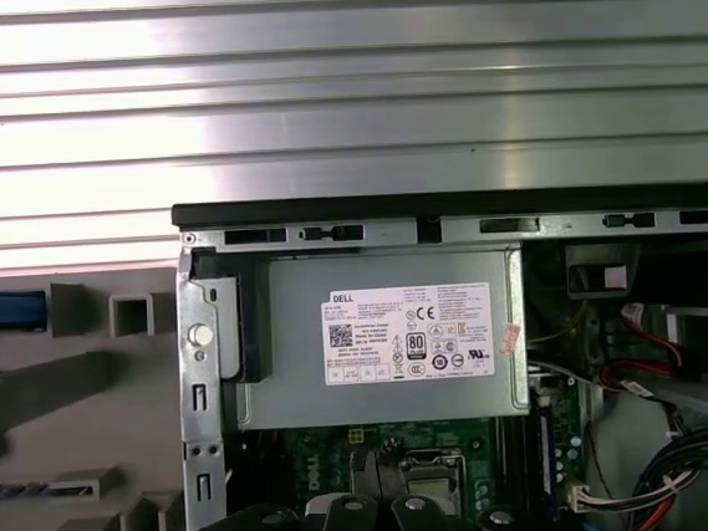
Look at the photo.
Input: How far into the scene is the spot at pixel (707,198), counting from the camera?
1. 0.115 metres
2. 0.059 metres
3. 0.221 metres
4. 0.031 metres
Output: 3
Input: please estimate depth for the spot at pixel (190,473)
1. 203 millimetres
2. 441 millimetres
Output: 1
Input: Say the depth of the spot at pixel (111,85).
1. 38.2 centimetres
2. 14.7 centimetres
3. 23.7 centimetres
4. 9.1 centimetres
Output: 1
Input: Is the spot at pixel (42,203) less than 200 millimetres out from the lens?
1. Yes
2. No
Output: 2
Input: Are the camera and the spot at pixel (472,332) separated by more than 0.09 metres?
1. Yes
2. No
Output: 1
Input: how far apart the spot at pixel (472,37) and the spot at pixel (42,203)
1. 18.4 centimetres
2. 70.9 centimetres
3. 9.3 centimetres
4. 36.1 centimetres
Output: 4
